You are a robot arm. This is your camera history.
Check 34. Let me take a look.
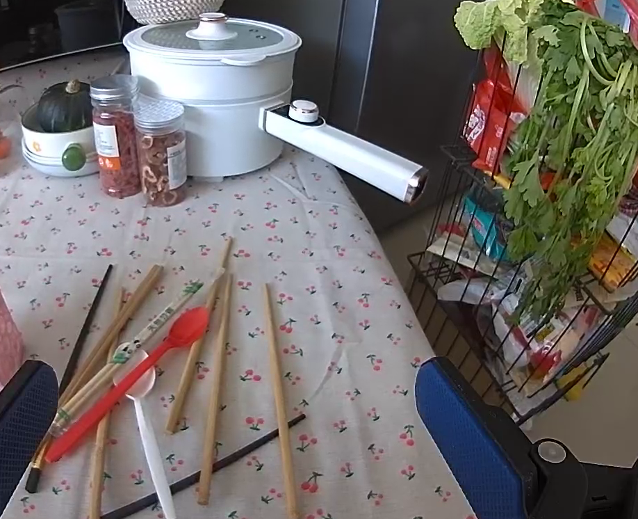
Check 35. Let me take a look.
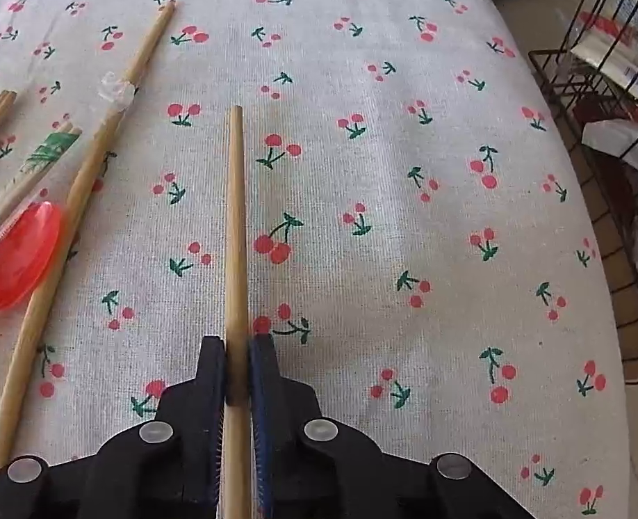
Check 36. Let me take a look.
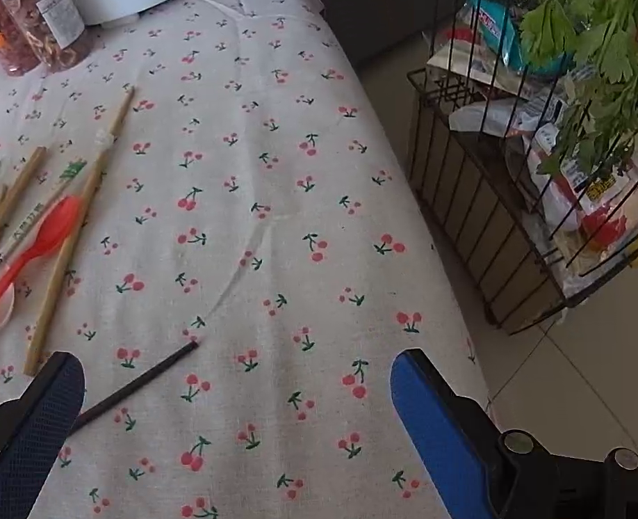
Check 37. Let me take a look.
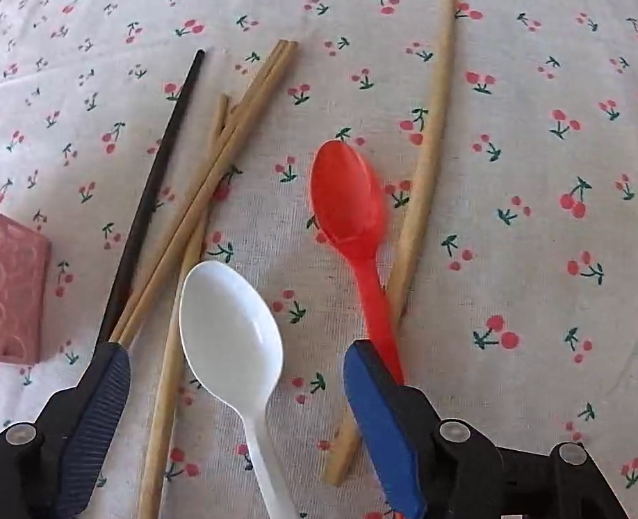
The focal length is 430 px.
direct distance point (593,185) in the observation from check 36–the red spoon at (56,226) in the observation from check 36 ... 37.5cm
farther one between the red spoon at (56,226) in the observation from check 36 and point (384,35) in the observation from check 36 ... Point (384,35) in the observation from check 36
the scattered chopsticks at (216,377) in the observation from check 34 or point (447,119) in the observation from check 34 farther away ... Point (447,119) in the observation from check 34
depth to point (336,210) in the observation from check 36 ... 24.7cm
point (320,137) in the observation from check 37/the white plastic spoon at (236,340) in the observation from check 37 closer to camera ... The white plastic spoon at (236,340) in the observation from check 37
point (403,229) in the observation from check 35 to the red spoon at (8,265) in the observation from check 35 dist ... 13.7cm
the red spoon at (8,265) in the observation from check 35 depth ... 11.9cm
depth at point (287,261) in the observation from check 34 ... 45.5cm
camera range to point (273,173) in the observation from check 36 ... 26.3cm
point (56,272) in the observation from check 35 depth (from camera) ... 12.5cm
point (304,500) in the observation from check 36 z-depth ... 17.3cm
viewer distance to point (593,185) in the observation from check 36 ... 26.7cm
